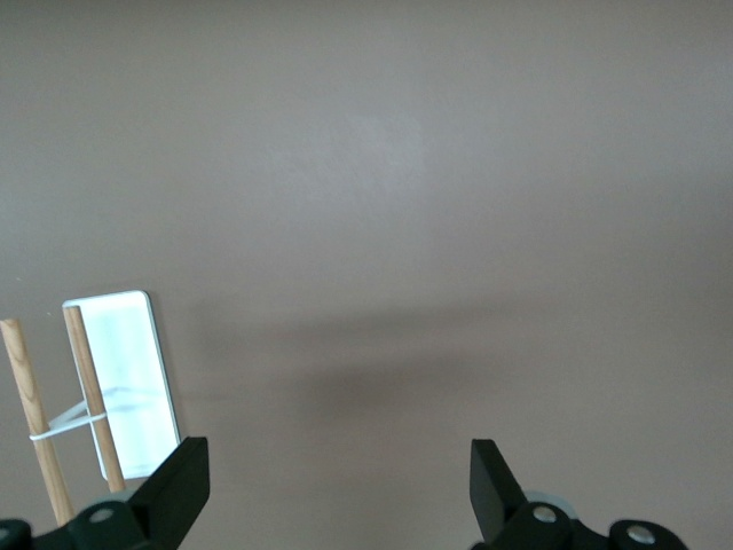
Input: Compute the depth of point x=404, y=188 in camera coordinates. Don't use digits.
Output: five hundred twenty-three millimetres
Input: Could you check which is nearer to the camera, point x=305, y=458 or point x=144, y=532?
Output: point x=144, y=532
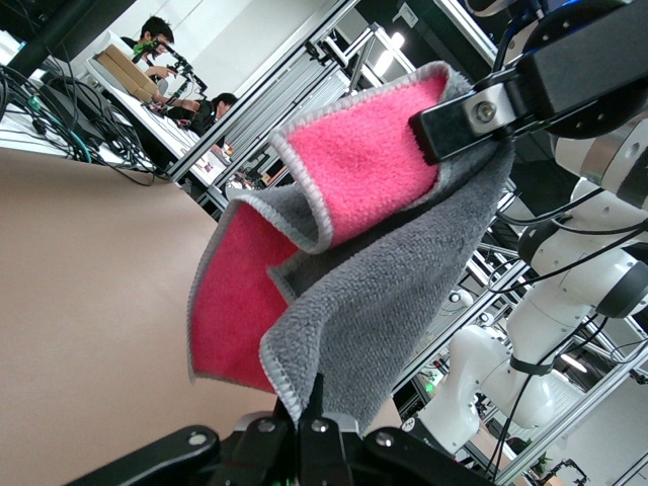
Input: Compute the depth of point x=125, y=196 in camera coordinates. Don't use digits.
Output: nine hundred thirty-four millimetres
Input: Could you check which is nearer to the camera, point x=484, y=362 or point x=159, y=336?
Output: point x=159, y=336
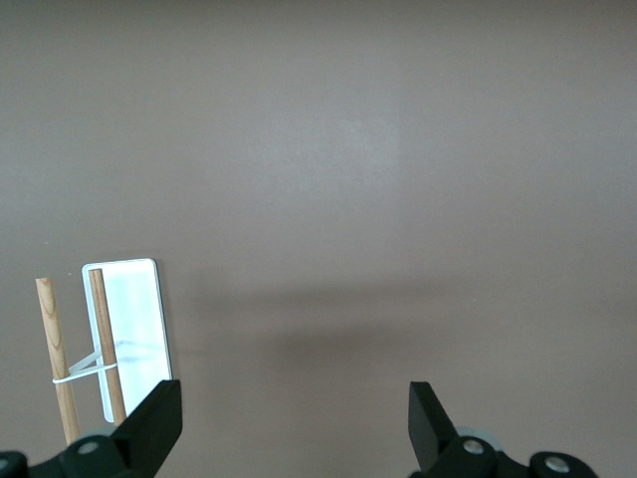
Input: Compute the depth of point x=251, y=339 in camera coordinates. Don't use digits.
Output: five hundred sixty-one millimetres
Input: Could you check which is nearer to the camera, point x=392, y=261 or point x=156, y=456?
Output: point x=156, y=456
